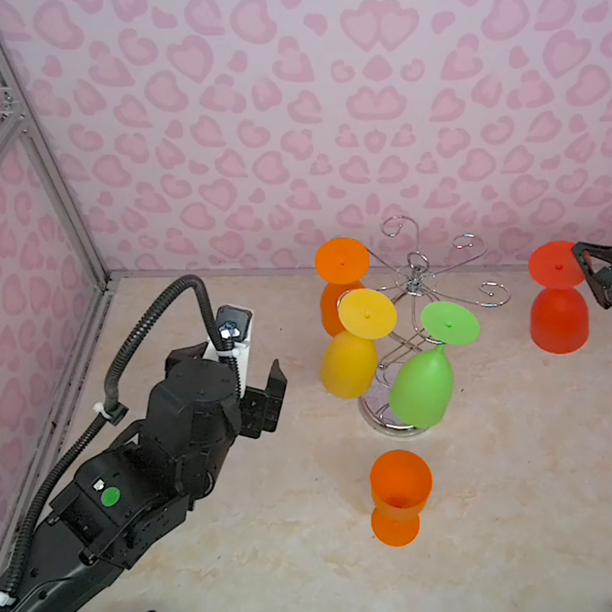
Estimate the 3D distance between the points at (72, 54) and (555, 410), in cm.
100.3
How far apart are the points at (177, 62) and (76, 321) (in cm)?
57.4
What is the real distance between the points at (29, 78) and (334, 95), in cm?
50.1
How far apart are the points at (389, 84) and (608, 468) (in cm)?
73.6
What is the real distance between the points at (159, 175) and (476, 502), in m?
0.811
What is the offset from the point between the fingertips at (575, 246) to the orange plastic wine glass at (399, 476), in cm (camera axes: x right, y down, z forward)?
-22.2, 30.7, 4.4
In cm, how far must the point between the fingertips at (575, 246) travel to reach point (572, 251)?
0.7
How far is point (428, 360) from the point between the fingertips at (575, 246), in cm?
23.8
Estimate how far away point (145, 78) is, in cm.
93.5
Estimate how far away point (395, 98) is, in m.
0.977
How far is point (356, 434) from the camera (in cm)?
98.3
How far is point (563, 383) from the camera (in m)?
1.049
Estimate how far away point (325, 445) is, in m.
0.973
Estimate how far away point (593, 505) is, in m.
0.905
